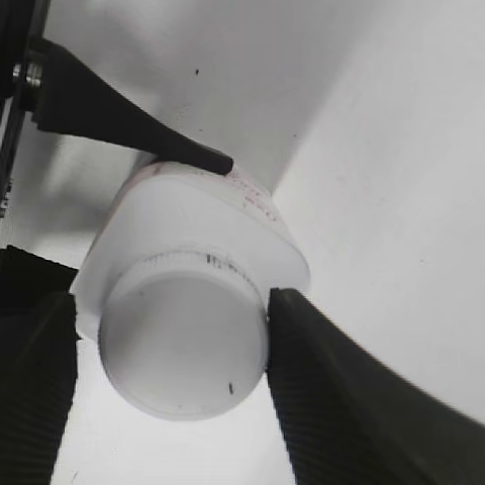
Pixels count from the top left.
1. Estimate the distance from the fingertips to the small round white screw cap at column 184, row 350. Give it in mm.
10 mm
